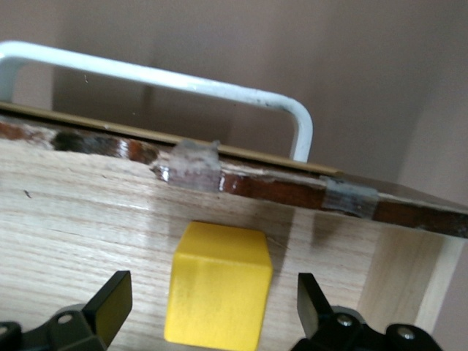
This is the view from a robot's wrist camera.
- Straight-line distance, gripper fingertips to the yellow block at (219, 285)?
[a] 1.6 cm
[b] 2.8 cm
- [b] 2.8 cm
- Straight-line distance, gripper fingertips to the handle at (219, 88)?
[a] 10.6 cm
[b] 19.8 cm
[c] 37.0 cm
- [a] 10.6 cm
